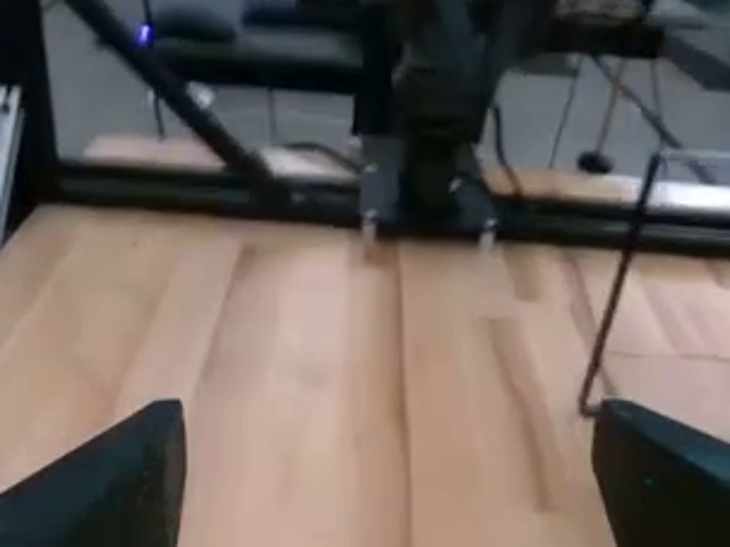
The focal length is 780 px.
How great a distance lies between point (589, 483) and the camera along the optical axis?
464 mm

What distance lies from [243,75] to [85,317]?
1.762 ft

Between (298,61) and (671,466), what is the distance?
97.0 centimetres

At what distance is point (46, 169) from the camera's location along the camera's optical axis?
70.3cm

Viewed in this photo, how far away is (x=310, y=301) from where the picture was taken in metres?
0.613

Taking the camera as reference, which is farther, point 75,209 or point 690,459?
point 75,209

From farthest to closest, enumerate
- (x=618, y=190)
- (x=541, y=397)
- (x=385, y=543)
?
1. (x=618, y=190)
2. (x=541, y=397)
3. (x=385, y=543)

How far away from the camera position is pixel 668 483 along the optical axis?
8.8 centimetres

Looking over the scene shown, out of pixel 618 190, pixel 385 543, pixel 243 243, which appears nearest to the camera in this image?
pixel 385 543

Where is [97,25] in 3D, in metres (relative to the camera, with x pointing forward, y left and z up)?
(0.663, 0.231, 0.213)

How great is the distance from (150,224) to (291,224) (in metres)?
0.129

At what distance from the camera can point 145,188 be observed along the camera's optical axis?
2.398 feet

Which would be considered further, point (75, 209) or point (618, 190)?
point (618, 190)

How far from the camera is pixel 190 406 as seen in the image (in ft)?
1.609

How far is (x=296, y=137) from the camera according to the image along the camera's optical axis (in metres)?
1.033

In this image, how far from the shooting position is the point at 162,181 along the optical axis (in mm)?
744

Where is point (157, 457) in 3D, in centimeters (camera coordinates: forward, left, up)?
(8.8, 2.4, -2.1)

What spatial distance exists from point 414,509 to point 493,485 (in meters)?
0.053

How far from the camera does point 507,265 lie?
2.271 feet

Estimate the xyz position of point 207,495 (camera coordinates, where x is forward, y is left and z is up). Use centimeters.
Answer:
(42.7, 8.8, -12.4)

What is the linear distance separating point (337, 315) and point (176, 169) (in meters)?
0.276

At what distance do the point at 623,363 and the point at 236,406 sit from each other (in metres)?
0.246
